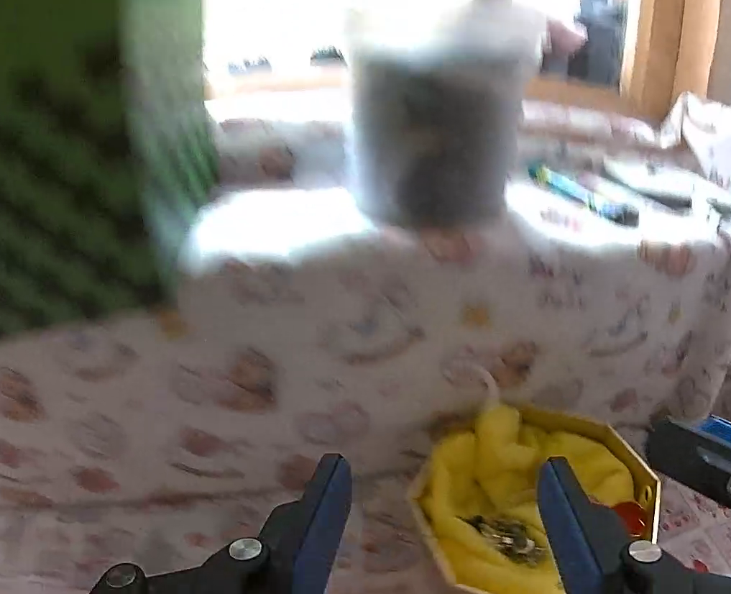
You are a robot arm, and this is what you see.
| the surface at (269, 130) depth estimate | 24.3 centimeters |
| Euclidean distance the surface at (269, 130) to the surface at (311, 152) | 2.9 centimeters |
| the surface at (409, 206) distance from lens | 18.7 centimeters |
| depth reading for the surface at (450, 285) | 18.2 centimeters |
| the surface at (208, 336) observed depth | 17.7 centimeters |
